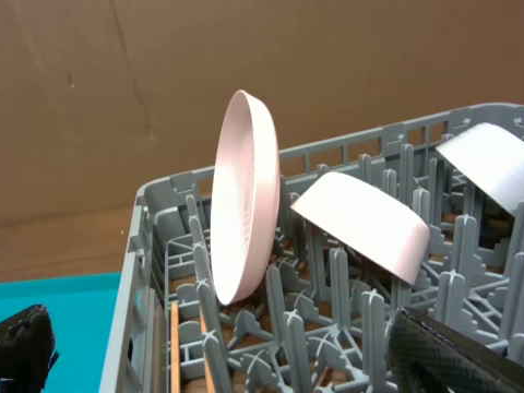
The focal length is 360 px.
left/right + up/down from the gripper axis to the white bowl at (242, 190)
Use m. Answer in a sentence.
The sideways and vertical offset from the gripper's axis to the white bowl at (242, 190) is 0.022 m to the right and 0.078 m down.
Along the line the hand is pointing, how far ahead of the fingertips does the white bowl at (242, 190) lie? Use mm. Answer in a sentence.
Moving straight along its axis, the tool tip reaches the level of the white bowl at (242, 190) after 266 mm.
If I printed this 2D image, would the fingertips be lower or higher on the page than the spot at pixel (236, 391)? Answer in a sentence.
The fingertips are higher in the 2D image.
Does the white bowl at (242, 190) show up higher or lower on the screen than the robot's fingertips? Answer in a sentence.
In the photo, the white bowl at (242, 190) appears higher than the robot's fingertips.
